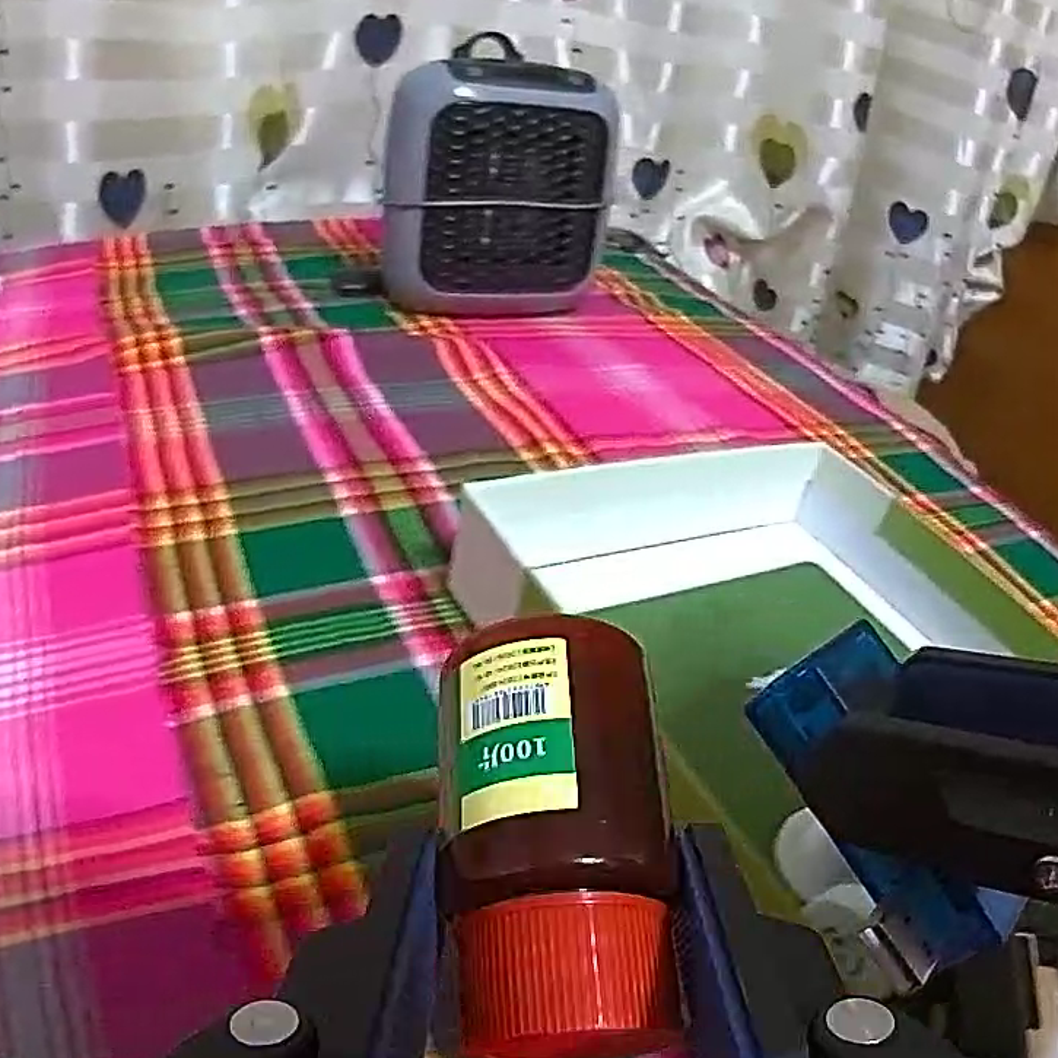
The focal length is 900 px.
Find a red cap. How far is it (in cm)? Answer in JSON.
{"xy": [565, 974], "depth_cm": 9.5}
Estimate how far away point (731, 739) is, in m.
0.238
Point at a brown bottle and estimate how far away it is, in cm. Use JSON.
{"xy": [556, 867], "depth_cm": 9.9}
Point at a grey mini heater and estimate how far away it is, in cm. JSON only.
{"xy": [499, 149], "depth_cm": 38.6}
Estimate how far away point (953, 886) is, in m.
0.114
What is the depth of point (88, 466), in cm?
29.1
